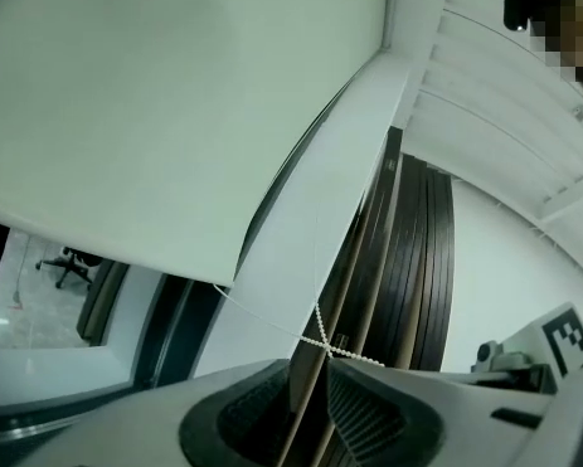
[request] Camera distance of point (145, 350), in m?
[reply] 0.518 m
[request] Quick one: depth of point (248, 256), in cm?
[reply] 59.0 cm
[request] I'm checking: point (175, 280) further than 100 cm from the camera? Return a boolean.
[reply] false
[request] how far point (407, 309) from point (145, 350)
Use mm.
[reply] 981 mm
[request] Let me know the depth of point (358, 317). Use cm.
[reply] 51.6 cm
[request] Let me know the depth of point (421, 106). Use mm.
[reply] 1446 mm
